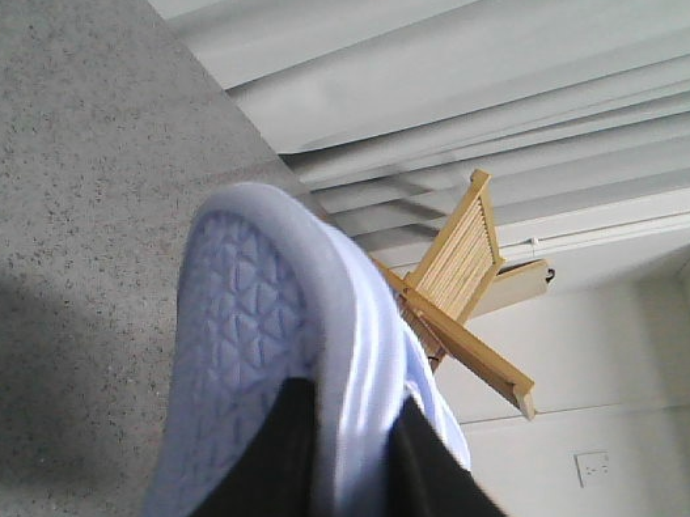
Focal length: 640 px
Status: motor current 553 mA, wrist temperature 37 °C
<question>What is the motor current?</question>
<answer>553 mA</answer>
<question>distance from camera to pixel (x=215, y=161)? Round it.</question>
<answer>approx. 66 centimetres</answer>
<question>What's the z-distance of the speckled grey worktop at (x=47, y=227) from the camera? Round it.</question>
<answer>approx. 40 centimetres</answer>
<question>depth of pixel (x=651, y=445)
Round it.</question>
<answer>approx. 166 centimetres</answer>
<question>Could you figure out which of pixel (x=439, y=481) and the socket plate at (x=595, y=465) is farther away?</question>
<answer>the socket plate at (x=595, y=465)</answer>
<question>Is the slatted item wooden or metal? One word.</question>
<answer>Wooden</answer>
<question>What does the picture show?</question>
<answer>A pale blue object with a quilted-looking texture is close to the camera, with a speckled grey surface, a slatted wooden item and white walls behind it.</answer>
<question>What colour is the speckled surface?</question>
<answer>The speckled surface is grey.</answer>
